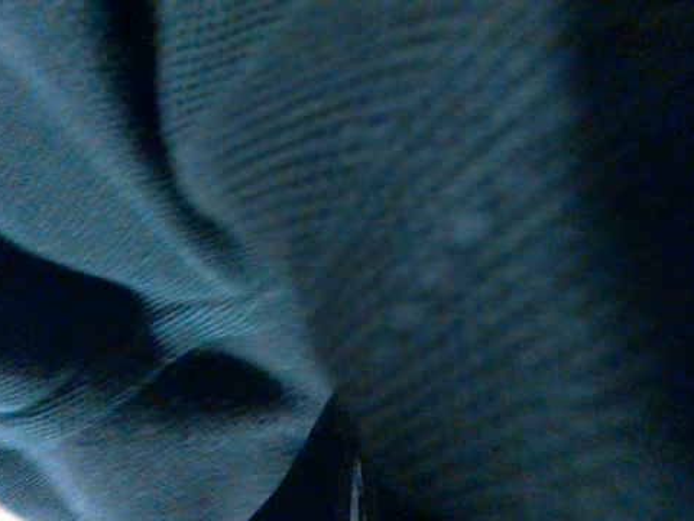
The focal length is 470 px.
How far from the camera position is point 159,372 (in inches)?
5.46

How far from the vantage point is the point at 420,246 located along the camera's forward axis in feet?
0.26

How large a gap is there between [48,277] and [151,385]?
0.05m

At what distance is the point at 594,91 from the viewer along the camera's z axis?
66mm

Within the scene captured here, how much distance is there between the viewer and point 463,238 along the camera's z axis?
0.07 metres

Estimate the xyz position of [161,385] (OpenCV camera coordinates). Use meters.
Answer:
(-0.055, 0.037, 0.139)

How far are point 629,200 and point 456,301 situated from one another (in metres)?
0.03

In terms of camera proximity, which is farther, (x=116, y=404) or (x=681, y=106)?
(x=116, y=404)

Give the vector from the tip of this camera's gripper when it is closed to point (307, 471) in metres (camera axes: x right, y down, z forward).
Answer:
(-0.007, -0.006, -0.031)

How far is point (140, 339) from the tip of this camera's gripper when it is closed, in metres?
0.08

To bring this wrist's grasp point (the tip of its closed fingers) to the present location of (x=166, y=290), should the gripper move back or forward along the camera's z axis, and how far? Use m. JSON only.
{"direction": "forward", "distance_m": 0.036}

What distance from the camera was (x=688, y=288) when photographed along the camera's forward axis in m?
0.07

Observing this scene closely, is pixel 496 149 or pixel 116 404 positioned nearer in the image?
pixel 496 149

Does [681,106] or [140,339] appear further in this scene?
[140,339]

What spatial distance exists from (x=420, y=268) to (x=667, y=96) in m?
0.04

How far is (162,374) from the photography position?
5.45 inches

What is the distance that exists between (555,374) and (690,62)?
48 mm

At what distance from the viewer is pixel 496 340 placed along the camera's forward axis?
72mm

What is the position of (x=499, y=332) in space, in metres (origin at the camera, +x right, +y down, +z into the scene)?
(0.024, 0.011, 0.072)

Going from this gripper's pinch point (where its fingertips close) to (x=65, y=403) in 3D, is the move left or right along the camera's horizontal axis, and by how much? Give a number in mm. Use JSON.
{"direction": "left", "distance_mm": 87}

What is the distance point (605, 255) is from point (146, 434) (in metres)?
0.13

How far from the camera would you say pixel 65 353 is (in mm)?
143

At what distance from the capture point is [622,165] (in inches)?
2.63

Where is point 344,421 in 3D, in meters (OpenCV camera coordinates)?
(0.000, 0.027, 0.080)
